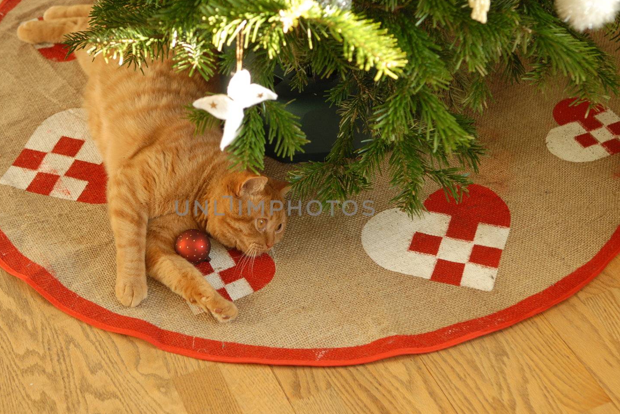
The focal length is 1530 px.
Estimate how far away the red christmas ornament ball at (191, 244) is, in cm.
189.0
